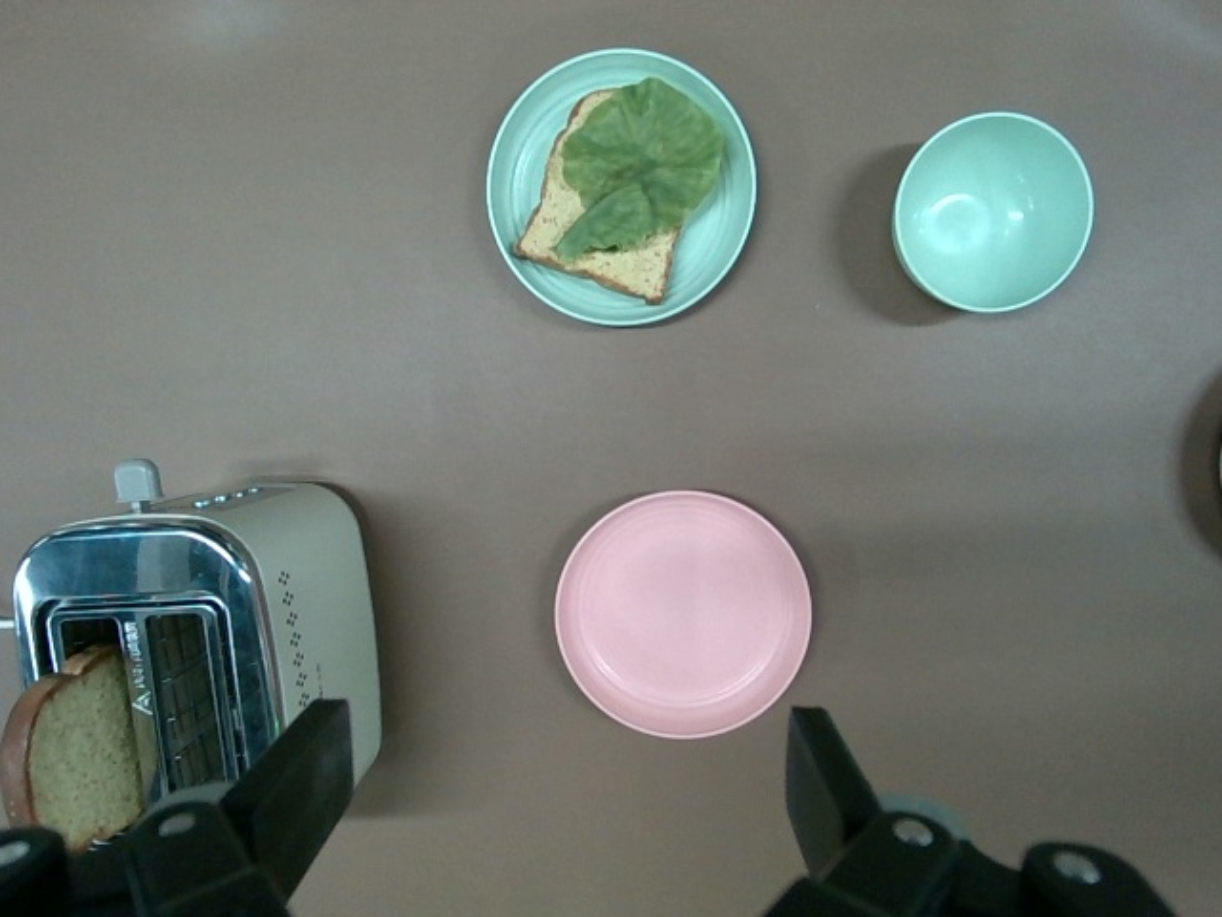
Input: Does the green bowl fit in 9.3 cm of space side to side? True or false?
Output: false
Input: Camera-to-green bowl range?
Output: about 54.4 cm
